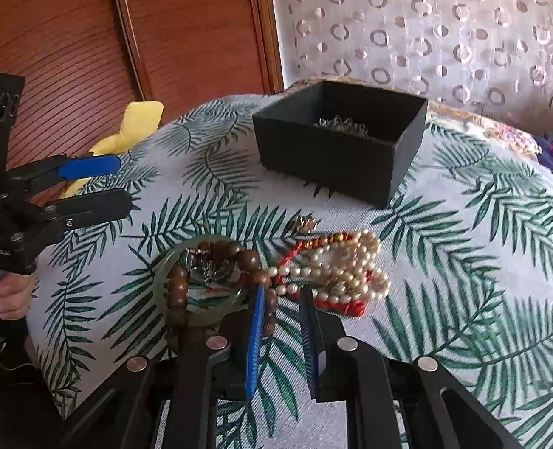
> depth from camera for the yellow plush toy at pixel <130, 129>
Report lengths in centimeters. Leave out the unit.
55.2
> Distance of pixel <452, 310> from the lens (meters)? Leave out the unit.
0.124
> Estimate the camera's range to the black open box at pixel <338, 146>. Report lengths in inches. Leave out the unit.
7.0
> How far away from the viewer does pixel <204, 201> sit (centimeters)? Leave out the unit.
23.0
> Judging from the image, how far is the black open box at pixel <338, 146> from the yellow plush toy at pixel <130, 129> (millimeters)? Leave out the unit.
584
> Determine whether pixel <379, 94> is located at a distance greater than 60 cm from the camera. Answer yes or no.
No.
